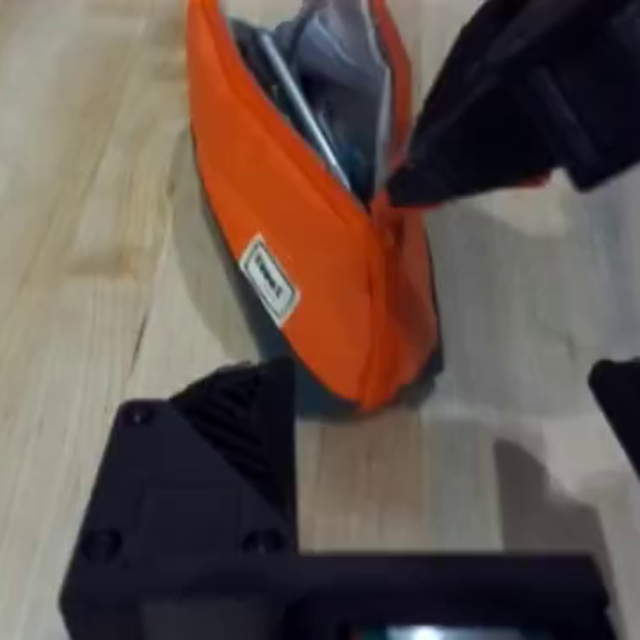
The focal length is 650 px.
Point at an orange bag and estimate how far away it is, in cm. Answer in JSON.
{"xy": [333, 258], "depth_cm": 24.2}
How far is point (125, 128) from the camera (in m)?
0.383
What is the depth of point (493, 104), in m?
0.147
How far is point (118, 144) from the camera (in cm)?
37.7
